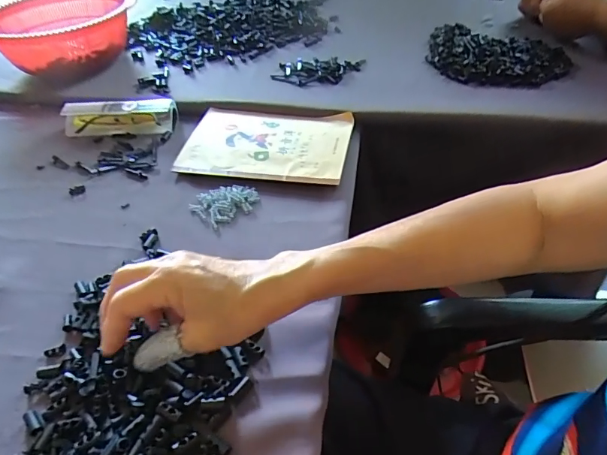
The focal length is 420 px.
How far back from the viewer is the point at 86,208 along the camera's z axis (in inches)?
19.61

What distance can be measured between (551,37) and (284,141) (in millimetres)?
508

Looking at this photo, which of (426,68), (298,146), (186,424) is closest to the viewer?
(186,424)

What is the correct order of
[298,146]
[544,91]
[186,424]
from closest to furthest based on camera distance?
1. [186,424]
2. [298,146]
3. [544,91]

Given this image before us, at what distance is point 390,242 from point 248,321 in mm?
115

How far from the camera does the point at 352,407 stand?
16.52 inches

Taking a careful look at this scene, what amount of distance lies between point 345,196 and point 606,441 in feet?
1.008

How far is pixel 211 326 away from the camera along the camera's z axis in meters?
0.275

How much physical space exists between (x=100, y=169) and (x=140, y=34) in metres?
0.412

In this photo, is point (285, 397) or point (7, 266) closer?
point (285, 397)

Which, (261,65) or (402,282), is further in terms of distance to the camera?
(261,65)

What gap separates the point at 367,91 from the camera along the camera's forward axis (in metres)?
0.679

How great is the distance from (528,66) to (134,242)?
602mm

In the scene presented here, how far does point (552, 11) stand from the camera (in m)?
0.685

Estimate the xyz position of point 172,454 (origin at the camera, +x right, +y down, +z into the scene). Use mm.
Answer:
(-88, 153, 285)

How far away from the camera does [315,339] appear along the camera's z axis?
35.7cm

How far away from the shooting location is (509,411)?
1.369ft

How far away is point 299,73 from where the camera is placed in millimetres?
670

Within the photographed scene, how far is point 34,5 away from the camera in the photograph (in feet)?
2.500

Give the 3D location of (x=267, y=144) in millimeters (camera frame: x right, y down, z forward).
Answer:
(-46, -107, 549)

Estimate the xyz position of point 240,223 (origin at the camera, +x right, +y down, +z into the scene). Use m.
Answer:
(-0.069, -0.005, 0.465)

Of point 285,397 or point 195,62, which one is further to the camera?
point 195,62

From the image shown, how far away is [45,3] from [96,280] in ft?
2.117
